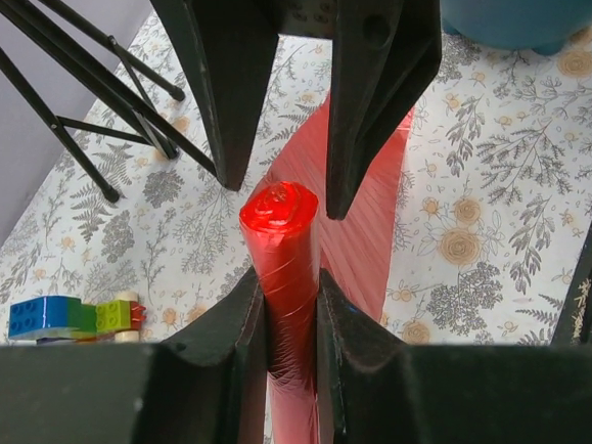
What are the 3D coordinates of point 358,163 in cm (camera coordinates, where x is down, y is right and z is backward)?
(-2.3, 2.4, -15.6)

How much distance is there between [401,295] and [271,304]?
34.3 centimetres

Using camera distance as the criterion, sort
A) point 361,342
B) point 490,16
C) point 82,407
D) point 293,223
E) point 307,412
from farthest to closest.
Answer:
point 490,16
point 307,412
point 293,223
point 361,342
point 82,407

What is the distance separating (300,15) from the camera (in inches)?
6.79

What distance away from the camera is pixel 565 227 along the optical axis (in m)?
0.41

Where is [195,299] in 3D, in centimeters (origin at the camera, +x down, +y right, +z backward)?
(9.4, -12.2, -48.8)

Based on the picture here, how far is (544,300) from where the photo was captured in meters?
0.39

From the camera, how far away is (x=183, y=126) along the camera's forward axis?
1.914 ft

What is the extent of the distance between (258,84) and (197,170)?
0.38m

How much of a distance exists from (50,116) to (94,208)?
0.610 feet

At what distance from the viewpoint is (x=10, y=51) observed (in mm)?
538

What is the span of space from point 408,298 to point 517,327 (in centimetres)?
10.7

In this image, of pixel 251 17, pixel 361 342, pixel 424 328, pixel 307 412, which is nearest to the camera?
pixel 361 342

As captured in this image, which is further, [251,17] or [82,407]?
[251,17]

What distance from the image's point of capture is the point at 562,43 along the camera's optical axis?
18.07 inches

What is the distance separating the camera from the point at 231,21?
0.16m

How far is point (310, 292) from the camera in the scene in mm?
114

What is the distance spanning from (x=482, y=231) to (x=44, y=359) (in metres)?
0.45

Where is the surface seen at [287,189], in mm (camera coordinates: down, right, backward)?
(-9, -2, -115)

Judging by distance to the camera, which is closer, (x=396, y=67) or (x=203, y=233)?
(x=396, y=67)

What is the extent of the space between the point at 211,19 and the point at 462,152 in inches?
15.23

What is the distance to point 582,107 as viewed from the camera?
44.2 cm

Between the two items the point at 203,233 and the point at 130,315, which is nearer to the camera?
the point at 130,315
